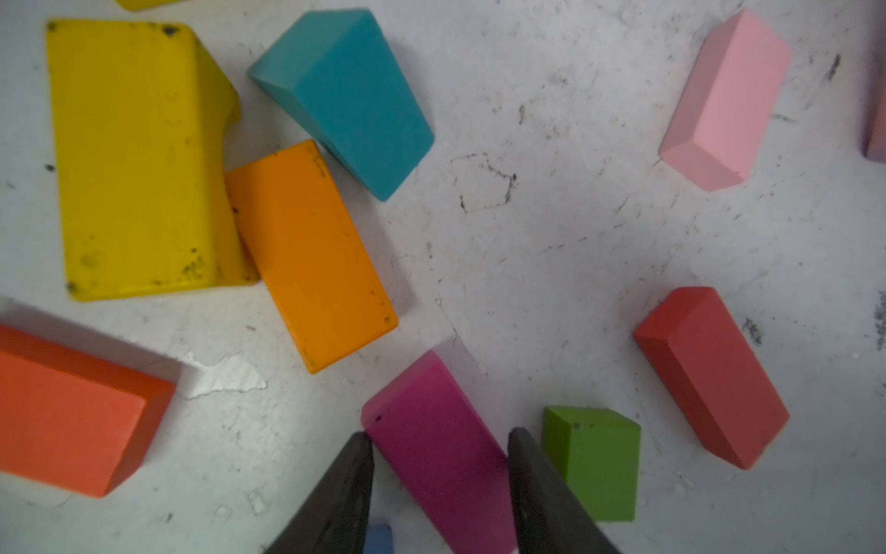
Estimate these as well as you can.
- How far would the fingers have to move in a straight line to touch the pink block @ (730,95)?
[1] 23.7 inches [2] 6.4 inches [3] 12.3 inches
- 2
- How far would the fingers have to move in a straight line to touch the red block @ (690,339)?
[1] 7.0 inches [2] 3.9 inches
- 2
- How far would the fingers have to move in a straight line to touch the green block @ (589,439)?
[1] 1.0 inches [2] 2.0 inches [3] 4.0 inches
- 2
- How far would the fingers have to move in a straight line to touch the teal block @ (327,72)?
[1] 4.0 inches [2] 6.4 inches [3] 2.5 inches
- 1
